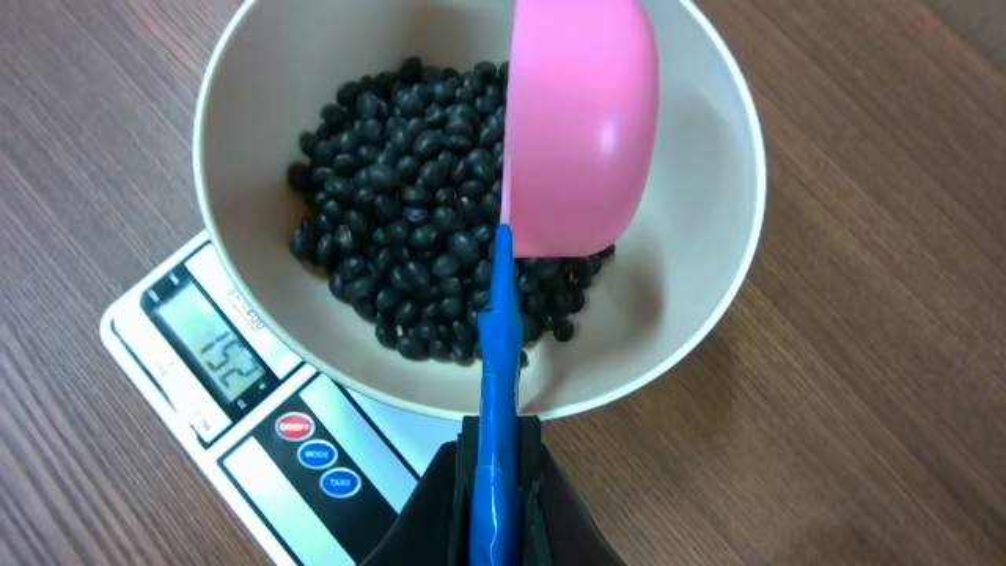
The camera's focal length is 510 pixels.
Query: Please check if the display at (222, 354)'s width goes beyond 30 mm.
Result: no
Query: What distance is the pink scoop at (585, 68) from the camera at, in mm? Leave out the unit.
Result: 107
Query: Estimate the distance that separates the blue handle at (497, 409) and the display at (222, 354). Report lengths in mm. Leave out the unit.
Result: 168
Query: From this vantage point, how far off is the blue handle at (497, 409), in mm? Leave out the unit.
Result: 79
